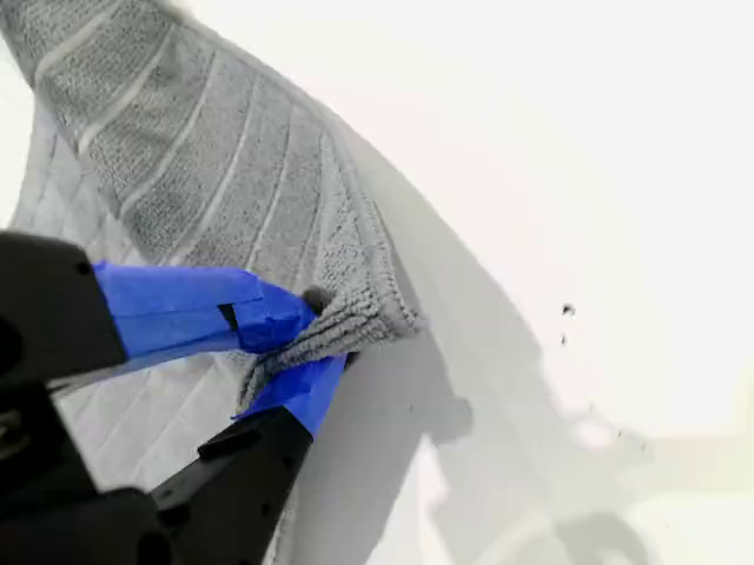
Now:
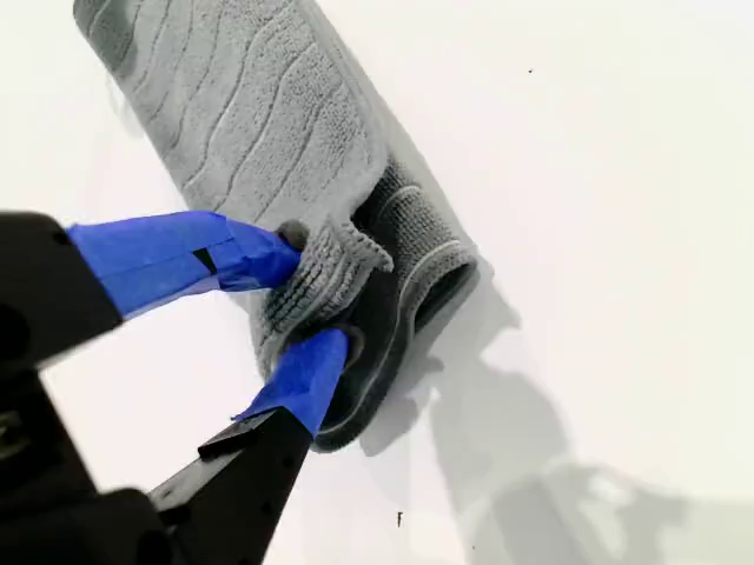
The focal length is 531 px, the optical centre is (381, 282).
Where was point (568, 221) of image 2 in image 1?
[442, 484]
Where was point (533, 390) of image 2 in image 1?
out of view
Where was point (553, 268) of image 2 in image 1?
[442, 521]
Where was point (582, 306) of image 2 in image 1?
[473, 549]
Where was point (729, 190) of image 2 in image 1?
[541, 460]
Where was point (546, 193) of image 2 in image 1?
[419, 463]
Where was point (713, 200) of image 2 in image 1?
[533, 467]
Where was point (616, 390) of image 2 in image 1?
out of view
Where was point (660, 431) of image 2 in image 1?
out of view
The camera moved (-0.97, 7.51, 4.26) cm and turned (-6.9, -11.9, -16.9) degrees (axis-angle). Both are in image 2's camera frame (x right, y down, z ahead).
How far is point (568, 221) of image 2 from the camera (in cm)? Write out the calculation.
In image 1: (442, 484)
Lens distortion: small
Corrected for the turn = (442, 484) rotated by (6.9, 11.9, 16.9) degrees = (499, 445)
Disparity in y = 445 - 221 = 224 px
Pixels from centre = 445 - 282 = 163 px
Depth = (focal length * move down - pixels from centre * move ahead) / disparity = (531 * 7.51 - 163 * 4.26) / 224 = (3987.81 - 694.38) / 224 = 3293.43 / 224 = 14.7 cm
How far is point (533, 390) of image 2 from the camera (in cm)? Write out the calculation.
In image 1: out of view, so can't triangulate
Depth by eye ~ 15.7 cm
